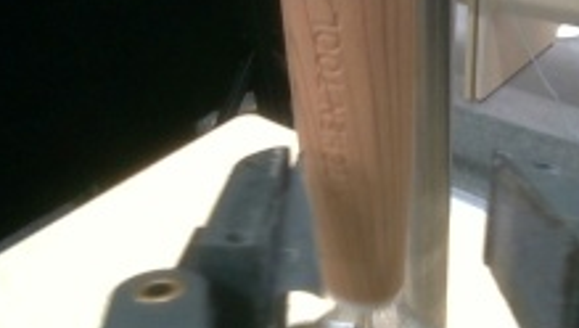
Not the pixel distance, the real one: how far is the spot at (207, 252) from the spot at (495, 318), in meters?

Measured point to point, the spot at (207, 252) and the spot at (495, 318) are 0.420 meters apart.

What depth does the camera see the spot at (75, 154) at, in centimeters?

The spot at (75, 154) has a depth from the camera of 112.7 centimeters.

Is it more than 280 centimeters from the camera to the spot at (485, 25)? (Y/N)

N

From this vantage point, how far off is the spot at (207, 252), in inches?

The spot at (207, 252) lies at roughly 3.1 inches from the camera.

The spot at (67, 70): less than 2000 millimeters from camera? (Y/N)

Y

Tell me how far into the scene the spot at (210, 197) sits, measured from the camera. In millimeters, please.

The spot at (210, 197) lies at roughly 623 millimeters from the camera.

